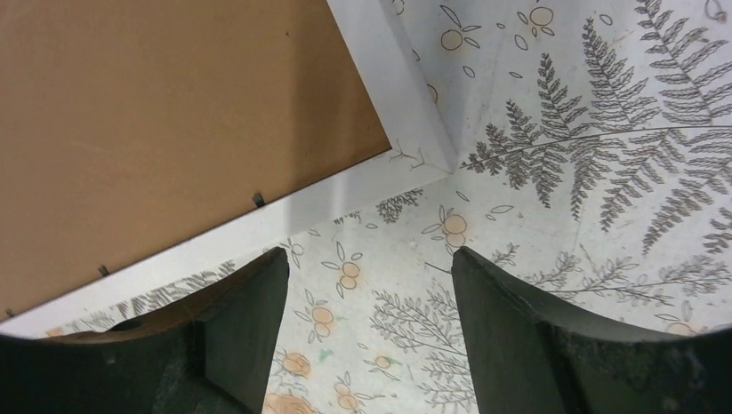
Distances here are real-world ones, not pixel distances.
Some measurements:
Judging from the image, how far is the spot at pixel [311, 401] from the spot at pixel [125, 318]?
=> Estimated: 129 mm.
How far does the camera sit from the spot at pixel [125, 318]?
=> Close to 243 mm.
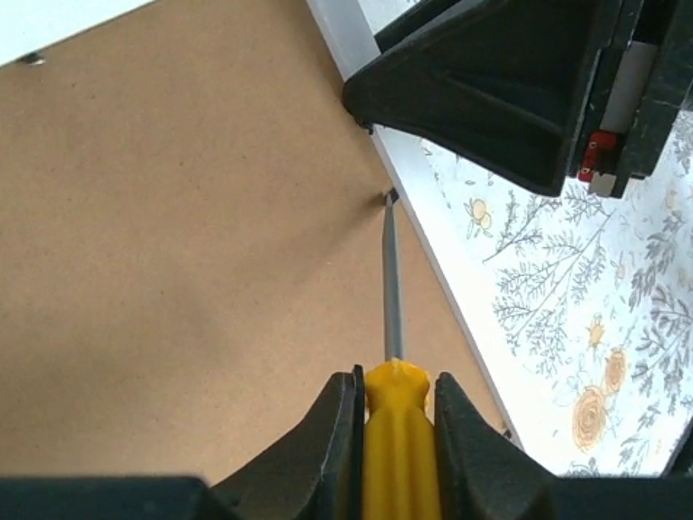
Judging from the image, how far is the spot at pixel [327, 180] from the spot at pixel [426, 346]?
=> Estimated: 92 mm.
How far does the camera sit from the spot at pixel [327, 180]?
=> Close to 226 mm.
